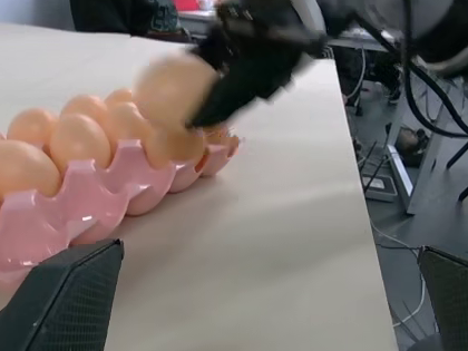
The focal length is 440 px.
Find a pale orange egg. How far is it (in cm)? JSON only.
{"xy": [78, 139], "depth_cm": 26.8}
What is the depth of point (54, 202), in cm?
24.1
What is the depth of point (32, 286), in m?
0.071
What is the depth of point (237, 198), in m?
0.351
